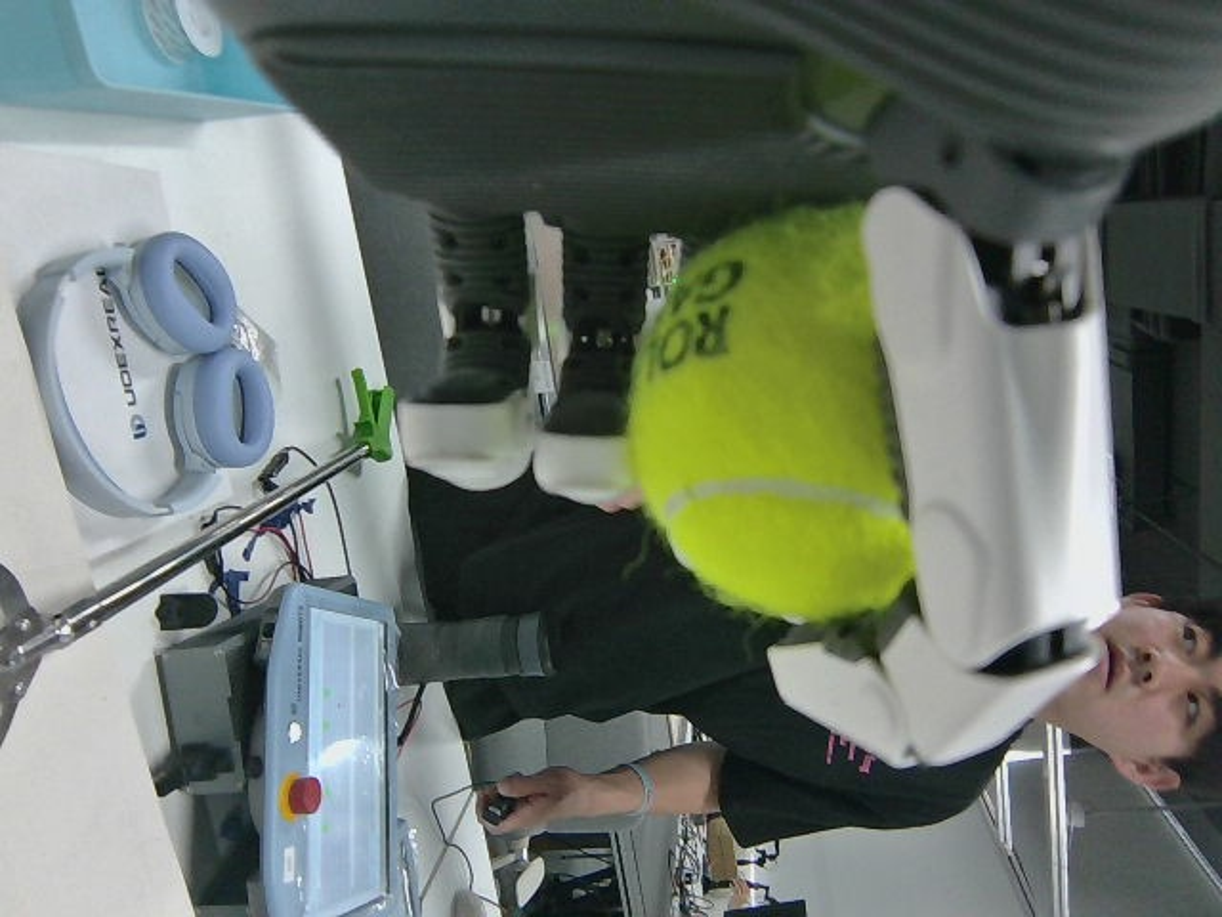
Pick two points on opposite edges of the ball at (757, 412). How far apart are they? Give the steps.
Real size ≈ 5.0 cm
Endpoints: (731, 234), (788, 618)
Apparent size = √((788 - 731)² + (618 - 234)²) = 388 px
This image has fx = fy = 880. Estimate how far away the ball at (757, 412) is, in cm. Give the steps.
Depth = focal length × real size / apparent size = 880 × 5.0 / 388 = 11.3 cm
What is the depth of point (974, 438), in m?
0.084
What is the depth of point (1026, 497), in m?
0.084
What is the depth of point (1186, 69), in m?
0.061
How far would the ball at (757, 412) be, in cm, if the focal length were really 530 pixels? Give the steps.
Depth = focal length × real size / apparent size = 530 × 5.0 / 388 = 6.8 cm
